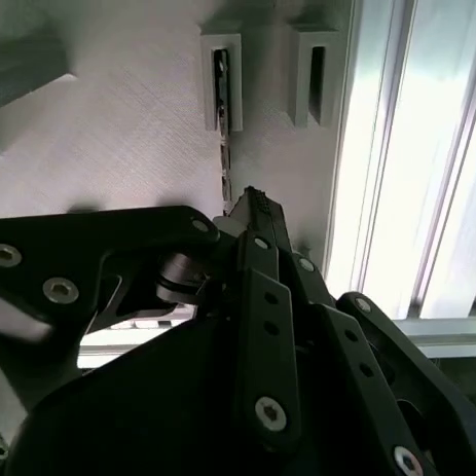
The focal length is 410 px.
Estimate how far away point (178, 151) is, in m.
0.19
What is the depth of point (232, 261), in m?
0.12
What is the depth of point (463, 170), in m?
0.20
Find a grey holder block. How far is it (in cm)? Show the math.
Position in the image: (306, 36)
Endpoints: (314, 116), (318, 27)
Size in the image = sqrt((318 - 314)^2 + (116 - 27)^2) = 89 px
Physical size ≈ 3.3 cm
Distance = focal length * physical size / size in the image = 410 * 3.3 / 89 = 15.2 cm
